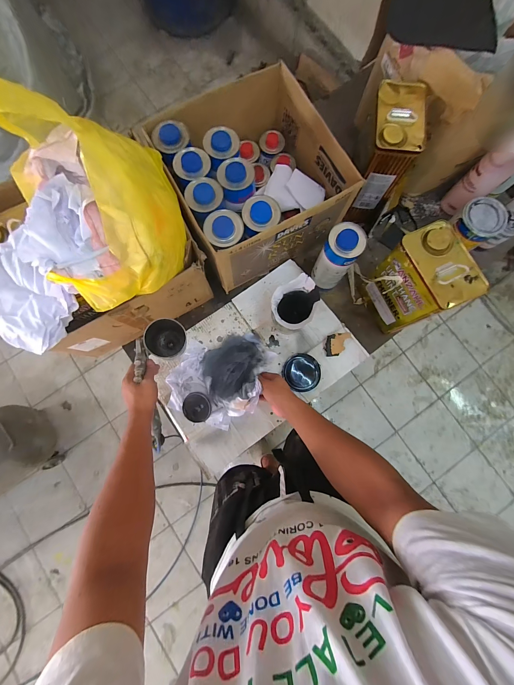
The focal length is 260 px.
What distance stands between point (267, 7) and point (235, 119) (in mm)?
1600

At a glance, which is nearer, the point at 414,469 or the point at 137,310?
the point at 137,310

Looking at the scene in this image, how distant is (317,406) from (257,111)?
1.22 m

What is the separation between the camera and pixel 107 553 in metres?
0.32

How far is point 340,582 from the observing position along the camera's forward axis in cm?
26.8

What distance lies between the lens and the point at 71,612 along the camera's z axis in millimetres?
270

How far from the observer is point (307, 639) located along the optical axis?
21.8 cm

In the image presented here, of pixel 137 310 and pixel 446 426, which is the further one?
pixel 446 426

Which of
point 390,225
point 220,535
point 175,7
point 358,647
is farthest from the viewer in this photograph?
point 175,7

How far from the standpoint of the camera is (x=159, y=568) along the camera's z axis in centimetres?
117.9

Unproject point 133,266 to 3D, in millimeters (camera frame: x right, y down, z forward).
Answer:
(-201, -125, 417)

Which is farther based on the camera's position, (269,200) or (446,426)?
(446,426)

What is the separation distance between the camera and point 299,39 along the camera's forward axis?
5.088 ft

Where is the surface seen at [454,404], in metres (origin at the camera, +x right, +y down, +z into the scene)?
(1.065, 0.333, 1.375)

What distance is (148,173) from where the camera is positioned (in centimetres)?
47.3

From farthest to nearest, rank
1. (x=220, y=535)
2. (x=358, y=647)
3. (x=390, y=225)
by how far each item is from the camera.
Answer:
(x=390, y=225) > (x=220, y=535) > (x=358, y=647)

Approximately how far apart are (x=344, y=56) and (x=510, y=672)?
2.32 metres

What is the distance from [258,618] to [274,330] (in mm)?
554

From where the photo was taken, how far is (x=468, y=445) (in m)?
1.36

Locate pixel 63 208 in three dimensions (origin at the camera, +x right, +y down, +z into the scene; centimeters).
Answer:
(-30.1, -20.9, 39.6)

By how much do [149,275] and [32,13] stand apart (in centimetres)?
163.3

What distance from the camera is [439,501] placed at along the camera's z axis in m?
1.28

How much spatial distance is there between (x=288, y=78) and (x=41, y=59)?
1.33 meters
